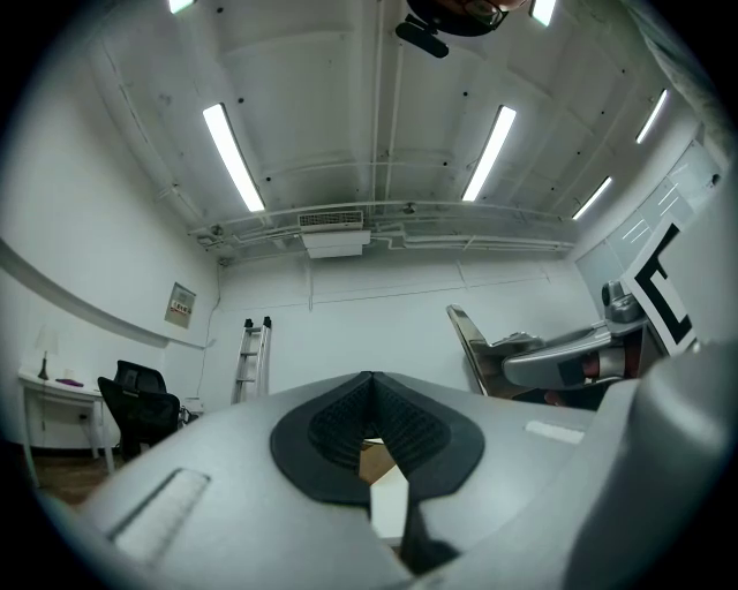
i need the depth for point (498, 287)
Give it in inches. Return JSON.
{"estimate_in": 426.9}
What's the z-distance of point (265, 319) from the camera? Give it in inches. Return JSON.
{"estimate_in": 331.5}
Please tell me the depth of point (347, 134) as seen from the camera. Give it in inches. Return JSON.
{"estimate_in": 237.0}
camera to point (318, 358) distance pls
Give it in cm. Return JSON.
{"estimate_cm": 832.7}
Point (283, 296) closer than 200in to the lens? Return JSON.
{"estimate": false}
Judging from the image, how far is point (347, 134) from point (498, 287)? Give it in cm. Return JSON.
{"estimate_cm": 1282.4}
